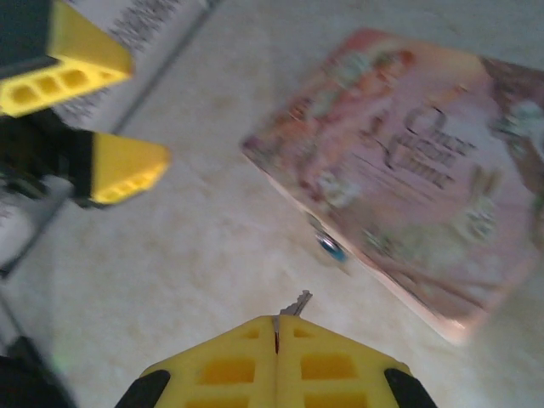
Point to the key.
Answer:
[299, 303]

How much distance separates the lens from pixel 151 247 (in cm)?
44.6

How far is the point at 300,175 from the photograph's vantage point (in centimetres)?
28.0

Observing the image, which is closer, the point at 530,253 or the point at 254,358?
the point at 254,358

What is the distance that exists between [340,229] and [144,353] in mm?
273

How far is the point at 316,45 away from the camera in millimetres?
495

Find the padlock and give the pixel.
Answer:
[330, 247]

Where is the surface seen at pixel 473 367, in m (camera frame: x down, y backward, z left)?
(0.114, -0.236, -0.144)

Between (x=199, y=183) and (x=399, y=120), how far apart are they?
11.36 inches

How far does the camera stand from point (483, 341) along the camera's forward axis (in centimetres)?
24.0

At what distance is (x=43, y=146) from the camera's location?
0.23 m

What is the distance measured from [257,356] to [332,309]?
245 mm

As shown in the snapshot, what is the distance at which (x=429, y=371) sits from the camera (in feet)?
0.81

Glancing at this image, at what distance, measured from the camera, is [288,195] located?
280mm

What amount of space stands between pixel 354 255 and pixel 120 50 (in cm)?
18.6

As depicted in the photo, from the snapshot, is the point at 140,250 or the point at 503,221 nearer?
the point at 503,221

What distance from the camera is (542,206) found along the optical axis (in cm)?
18.8

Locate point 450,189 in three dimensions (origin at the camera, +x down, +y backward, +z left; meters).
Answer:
(-0.012, -0.217, -0.116)

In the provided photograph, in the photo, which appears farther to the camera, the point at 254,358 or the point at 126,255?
the point at 126,255
